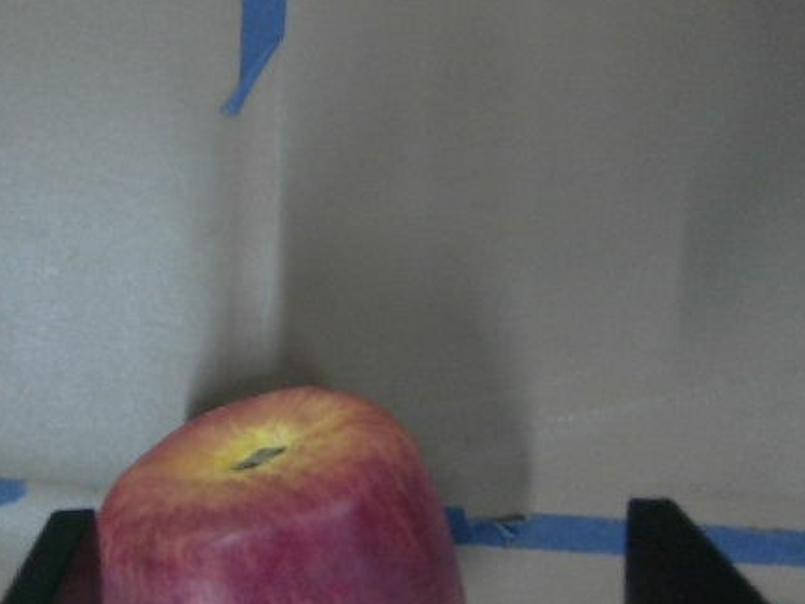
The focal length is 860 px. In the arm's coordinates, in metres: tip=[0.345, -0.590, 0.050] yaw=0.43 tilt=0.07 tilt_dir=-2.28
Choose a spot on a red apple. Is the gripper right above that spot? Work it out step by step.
Red apple: pixel (278, 528)
Where the gripper would land: (358, 528)
Gap right in the picture ≈ -0.014 m
Gap up in the picture ≈ 0.003 m
Picture right, in the arm's axes = (cos(yaw), sin(yaw)) = (cos(0.43), sin(0.43)) = (0.909, 0.417)
Picture up, in the arm's axes = (-sin(yaw), cos(yaw)) = (-0.417, 0.909)
Move = gap right × picture right + gap up × picture up = -0.014 × (0.909, 0.417) + 0.003 × (-0.417, 0.909) = (-0.014, -0.003) m
Target = tip + move = (0.345, -0.590) + (-0.014, -0.003) = (0.331, -0.593) m
Distance to move = √((-0.014)² + (-0.003)²) = 0.014 m
Lined up (within 0.02 m)? 0.014 < 0.02, so yes
